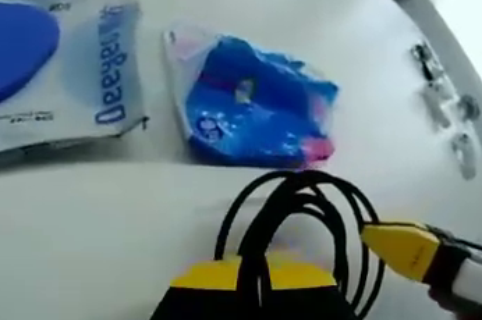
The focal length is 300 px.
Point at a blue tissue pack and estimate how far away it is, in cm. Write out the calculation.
Position in the image: (252, 102)
Endpoints: (244, 166), (253, 47)
Apparent size = sqrt((253 - 244)^2 + (166 - 47)^2) = 119 px
True size ≈ 7.6 cm
Depth = focal length * true size / apparent size = 300 * 7.6 / 119 = 19.2 cm
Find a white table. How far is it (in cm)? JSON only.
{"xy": [20, 235], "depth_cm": 9.6}
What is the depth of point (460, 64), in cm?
169.6
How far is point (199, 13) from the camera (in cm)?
24.2
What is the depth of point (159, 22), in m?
0.21
